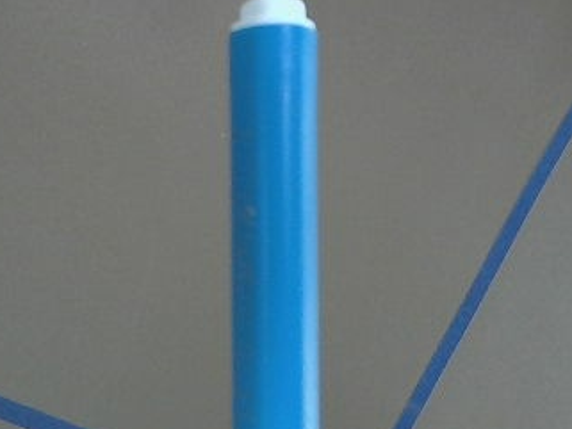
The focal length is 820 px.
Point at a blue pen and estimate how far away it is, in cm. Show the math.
Position in the image: (271, 36)
Edge pixels: (232, 296), (315, 296)
Size in the image = 315 - 232 = 83 px
True size ≈ 1.4 cm
Depth = focal length × true size / size in the image = 820 × 1.4 / 83 = 13.8 cm
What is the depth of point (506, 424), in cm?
45.0
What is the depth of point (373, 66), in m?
0.394
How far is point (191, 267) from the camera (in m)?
0.386
